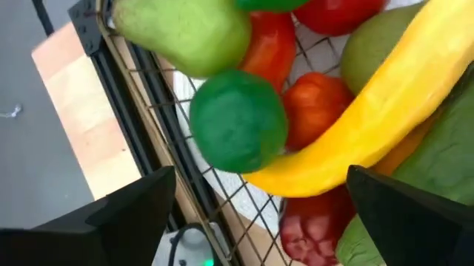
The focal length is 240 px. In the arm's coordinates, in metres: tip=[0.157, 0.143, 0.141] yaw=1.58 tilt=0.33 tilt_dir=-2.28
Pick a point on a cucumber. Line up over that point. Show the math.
Cucumber: pixel (437, 169)
Spot straight below the gripper: (272, 155)
Error right in the image ≈ 0.083 m
Error up in the image ≈ 0.001 m
Image right, in the arm's axes = (cos(yaw), sin(yaw)) = (cos(1.58), sin(1.58)) = (-0.009, 1.000)
Image up, in the arm's axes = (-sin(yaw), cos(yaw)) = (-1.000, -0.009)
Move = error right × image right + error up × image up = 0.083 × (-0.009, 1.000) + 0.001 × (-1.000, -0.009) = (-0.002, 0.083) m
Target = tip + move = (0.157, 0.143) + (-0.002, 0.083) = (0.155, 0.226) m
Length of the move = √((-0.002)² + 0.083²) = 0.083 m
Already lined up (within 0.02 m)? 0.083 ≥ 0.02, so no
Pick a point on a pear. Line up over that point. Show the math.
Pear: pixel (196, 30)
Spot straight below the gripper: (272, 155)
Error right in the image ≈ -0.044 m
Error up in the image ≈ 0.076 m
Image right, in the arm's axes = (cos(yaw), sin(yaw)) = (cos(1.58), sin(1.58)) = (-0.009, 1.000)
Image up, in the arm's axes = (-sin(yaw), cos(yaw)) = (-1.000, -0.009)
Move = error right × image right + error up × image up = -0.044 × (-0.009, 1.000) + 0.076 × (-1.000, -0.009) = (-0.076, -0.045) m
Target = tip + move = (0.157, 0.143) + (-0.076, -0.045) = (0.081, 0.098) m
Length of the move = √((-0.076)² + (-0.045)²) = 0.088 m
Already lined up (within 0.02 m)? 0.088 ≥ 0.02, so no
